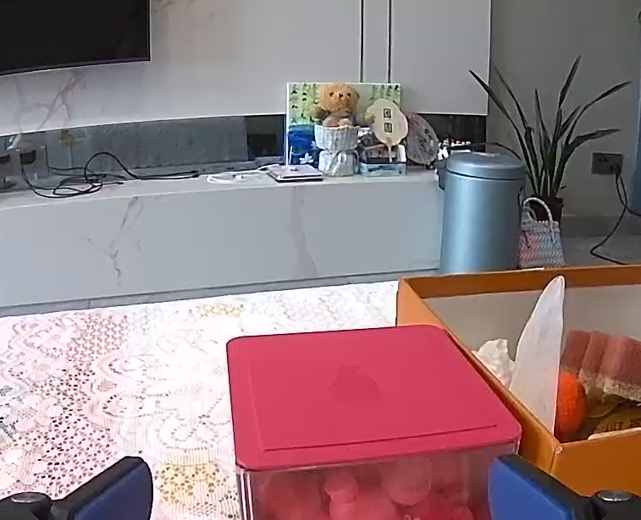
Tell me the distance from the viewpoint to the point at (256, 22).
Approx. 1.90 m
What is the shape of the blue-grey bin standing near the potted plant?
The bin is cylindrical.
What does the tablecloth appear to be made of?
Patterned lace fabric
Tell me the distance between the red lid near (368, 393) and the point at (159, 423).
Approx. 0.24 m
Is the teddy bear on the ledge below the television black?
No, the teddy bear is brown.
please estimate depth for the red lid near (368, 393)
Approx. 0.26 m
